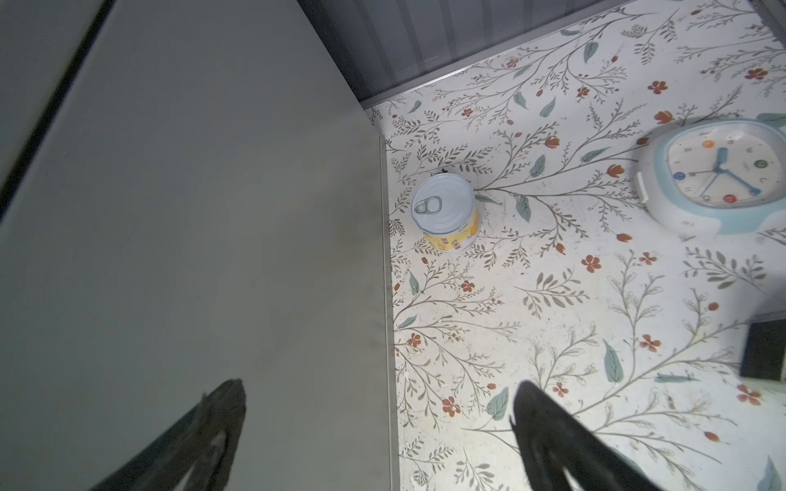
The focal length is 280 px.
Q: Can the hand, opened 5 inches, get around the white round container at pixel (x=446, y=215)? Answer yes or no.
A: Yes.
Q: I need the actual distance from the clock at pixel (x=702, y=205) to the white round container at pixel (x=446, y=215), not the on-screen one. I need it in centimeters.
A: 21.7 centimeters.
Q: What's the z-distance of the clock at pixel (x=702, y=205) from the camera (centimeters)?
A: 23.8 centimeters.
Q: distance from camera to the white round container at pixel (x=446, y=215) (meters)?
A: 0.314 meters.
